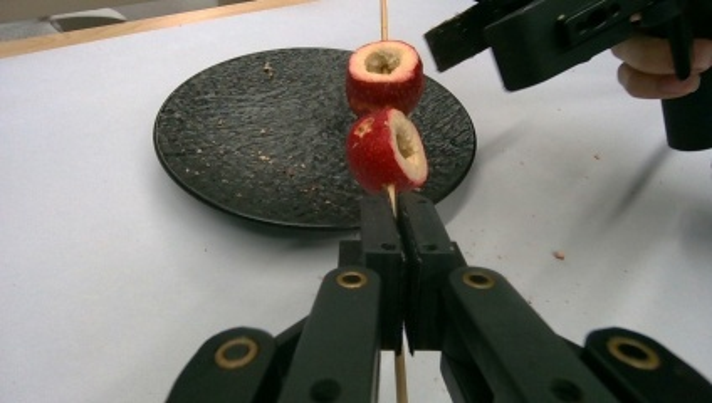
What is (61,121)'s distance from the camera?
25.5cm

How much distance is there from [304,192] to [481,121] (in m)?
0.173

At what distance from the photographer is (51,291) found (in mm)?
166

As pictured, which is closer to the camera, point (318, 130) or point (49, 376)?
point (49, 376)

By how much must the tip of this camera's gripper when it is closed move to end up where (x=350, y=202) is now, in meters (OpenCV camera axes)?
(-0.013, -0.007, 0.088)

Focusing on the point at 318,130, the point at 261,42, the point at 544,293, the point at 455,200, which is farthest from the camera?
the point at 261,42

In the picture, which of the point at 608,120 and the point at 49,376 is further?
the point at 608,120

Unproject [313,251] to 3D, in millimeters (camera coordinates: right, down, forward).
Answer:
(-23, 26, 193)

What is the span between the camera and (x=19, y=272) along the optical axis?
171mm

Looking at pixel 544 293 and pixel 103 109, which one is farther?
pixel 103 109

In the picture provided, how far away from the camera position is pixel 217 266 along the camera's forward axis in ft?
0.598

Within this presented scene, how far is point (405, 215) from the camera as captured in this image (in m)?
0.097

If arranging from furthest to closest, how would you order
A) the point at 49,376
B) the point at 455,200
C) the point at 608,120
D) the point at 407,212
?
1. the point at 608,120
2. the point at 455,200
3. the point at 49,376
4. the point at 407,212

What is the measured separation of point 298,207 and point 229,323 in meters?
0.065

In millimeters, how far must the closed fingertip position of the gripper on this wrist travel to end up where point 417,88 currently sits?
76

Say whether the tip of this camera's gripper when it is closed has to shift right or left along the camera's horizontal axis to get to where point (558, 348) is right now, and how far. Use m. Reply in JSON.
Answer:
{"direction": "right", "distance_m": 0.020}

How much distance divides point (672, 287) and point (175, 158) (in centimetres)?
28.0

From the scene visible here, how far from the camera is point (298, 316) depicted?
0.168 metres

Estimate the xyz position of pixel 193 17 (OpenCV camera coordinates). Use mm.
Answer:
(-188, -213, 419)

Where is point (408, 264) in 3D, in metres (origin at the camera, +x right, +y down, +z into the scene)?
(0.012, 0.014, 0.083)

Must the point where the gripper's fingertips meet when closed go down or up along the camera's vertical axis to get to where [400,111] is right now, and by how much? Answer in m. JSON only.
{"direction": "up", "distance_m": 0.045}

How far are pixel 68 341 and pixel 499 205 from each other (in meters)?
0.233

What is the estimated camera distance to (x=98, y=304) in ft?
0.535

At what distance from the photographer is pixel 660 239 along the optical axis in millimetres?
220

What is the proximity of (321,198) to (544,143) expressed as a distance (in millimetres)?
192

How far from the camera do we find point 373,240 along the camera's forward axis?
84 mm

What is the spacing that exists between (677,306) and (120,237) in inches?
11.47
